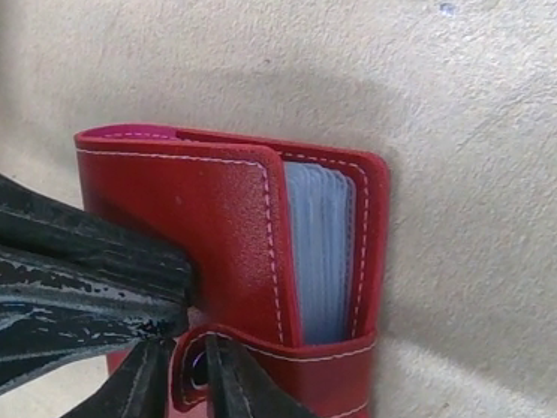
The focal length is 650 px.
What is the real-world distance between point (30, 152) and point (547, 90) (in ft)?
0.504

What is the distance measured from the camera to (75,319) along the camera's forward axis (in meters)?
0.132

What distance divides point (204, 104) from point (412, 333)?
7.6 cm

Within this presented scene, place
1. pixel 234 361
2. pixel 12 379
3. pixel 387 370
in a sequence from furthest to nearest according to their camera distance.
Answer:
1. pixel 387 370
2. pixel 12 379
3. pixel 234 361

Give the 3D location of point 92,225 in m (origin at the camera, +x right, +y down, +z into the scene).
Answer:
(-0.040, 0.003, 0.134)

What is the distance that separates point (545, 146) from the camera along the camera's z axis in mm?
133

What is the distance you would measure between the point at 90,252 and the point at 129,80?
0.208 ft

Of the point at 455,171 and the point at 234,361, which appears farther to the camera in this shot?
the point at 455,171

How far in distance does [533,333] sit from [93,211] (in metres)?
0.106

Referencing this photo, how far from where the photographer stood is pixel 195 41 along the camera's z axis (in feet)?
0.536

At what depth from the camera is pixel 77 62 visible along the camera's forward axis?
185 millimetres

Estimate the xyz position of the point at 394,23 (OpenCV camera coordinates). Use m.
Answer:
(0.024, -0.039, 0.139)

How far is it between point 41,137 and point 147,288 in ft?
0.294

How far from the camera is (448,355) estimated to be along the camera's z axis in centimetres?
15.6

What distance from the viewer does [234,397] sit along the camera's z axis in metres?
0.098

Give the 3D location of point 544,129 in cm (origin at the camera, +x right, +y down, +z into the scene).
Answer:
(5.0, -1.5, 13.2)

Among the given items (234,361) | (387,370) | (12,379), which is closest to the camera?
(234,361)

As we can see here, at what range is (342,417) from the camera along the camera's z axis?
0.159m

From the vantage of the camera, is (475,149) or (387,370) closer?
(475,149)

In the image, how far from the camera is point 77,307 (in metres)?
0.126

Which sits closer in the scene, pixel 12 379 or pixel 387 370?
pixel 12 379

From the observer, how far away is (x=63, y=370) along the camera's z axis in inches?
9.31

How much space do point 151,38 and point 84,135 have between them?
0.032m
